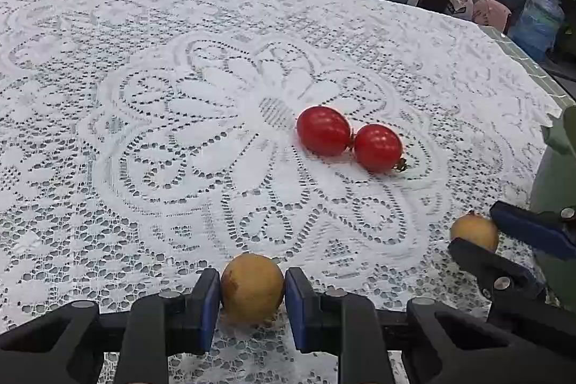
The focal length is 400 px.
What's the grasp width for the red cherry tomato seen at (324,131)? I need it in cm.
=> 3.4 cm
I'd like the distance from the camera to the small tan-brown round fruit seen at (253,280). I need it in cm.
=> 14.6 cm
